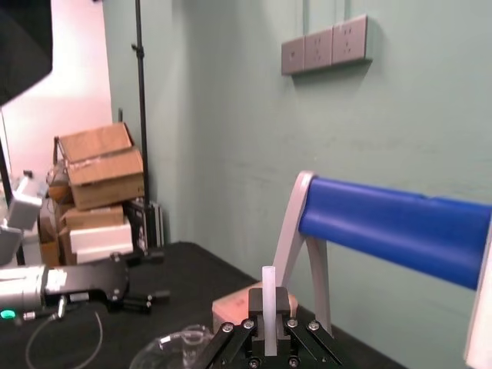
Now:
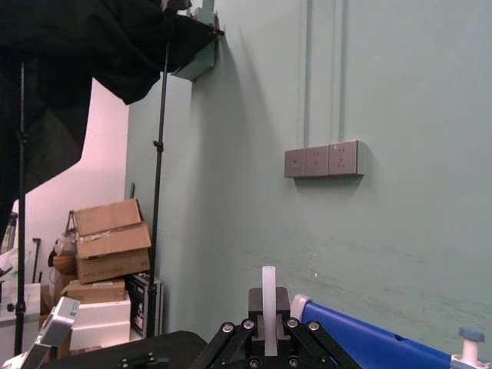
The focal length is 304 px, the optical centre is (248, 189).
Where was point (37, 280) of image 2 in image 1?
hidden
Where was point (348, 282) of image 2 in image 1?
[351, 182]
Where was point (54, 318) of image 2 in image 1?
[17, 198]
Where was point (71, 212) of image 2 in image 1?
[56, 139]
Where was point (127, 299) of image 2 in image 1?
[126, 223]
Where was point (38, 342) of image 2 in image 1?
[5, 226]
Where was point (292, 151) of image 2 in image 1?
[290, 42]
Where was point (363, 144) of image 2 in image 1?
[373, 21]
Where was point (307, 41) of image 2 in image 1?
out of view
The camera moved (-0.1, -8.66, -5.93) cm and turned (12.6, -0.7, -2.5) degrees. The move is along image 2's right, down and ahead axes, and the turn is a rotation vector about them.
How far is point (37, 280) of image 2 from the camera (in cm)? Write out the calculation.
Match in image 1: hidden, so can't triangulate
Estimated depth ≈ 220.1 cm
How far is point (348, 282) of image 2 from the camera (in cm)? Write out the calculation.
Match in image 1: (351, 182)
Lens distortion: small
Corrected for the turn = (351, 182) rotated by (-12.6, 0.7, 2.5) degrees = (356, 254)
Parallax in y = 254 - 282 = -28 px
Pixels from centre = 254 - 189 = 65 px
Depth = (focal length · move down - pixels from centre · move ahead) / parallax = (304 · (-8.66) - 65 · (-5.93)) / (-28) = (-2632.64 - (-385.45)) / (-28) = -2247.19 / (-28) = 80.3 cm
